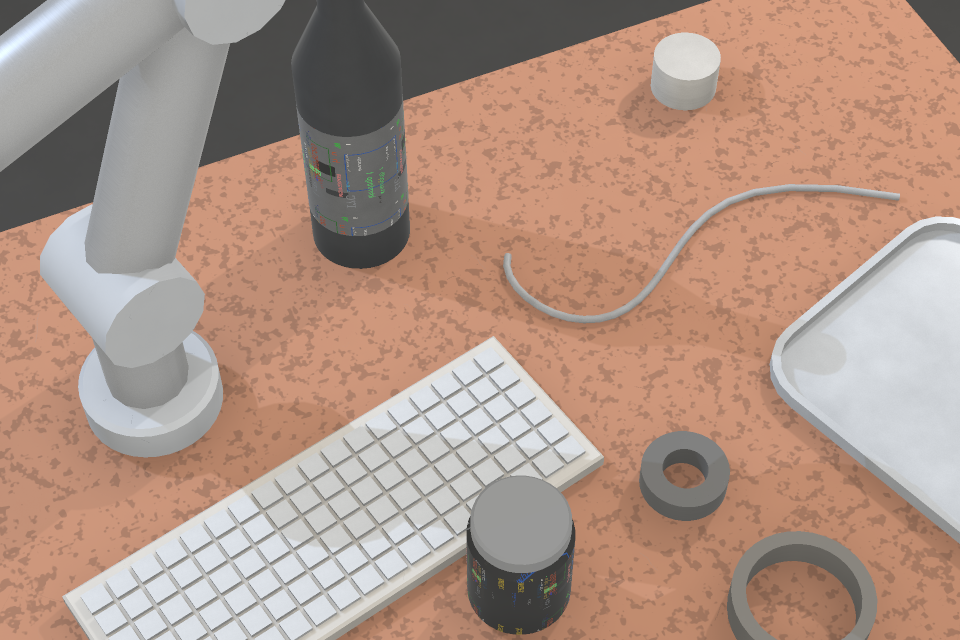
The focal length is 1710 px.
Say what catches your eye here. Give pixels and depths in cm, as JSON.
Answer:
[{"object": "jar", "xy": [520, 555], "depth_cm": 105.4}]

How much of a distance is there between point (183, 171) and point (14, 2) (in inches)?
63.74

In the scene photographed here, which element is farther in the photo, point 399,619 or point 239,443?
point 239,443

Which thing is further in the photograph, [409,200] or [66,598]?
[409,200]

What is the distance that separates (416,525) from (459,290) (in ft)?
0.707

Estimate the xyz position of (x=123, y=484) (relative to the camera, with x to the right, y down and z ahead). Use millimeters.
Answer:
(-251, 116, 1201)

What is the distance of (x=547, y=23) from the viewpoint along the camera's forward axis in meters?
2.508

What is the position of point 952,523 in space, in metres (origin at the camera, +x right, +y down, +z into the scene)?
(0.323, 0.139, 1.167)

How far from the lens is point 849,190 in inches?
53.24

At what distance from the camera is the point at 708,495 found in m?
1.173

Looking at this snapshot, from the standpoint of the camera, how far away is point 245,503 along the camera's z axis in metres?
1.172

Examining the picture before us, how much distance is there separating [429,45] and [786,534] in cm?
146.6

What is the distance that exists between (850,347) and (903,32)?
34.3 cm

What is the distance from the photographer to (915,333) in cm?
127.2

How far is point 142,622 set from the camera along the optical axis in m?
1.120

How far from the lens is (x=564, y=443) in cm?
120.0

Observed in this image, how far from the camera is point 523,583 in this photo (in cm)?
106.7

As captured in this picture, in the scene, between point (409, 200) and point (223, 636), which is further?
point (409, 200)
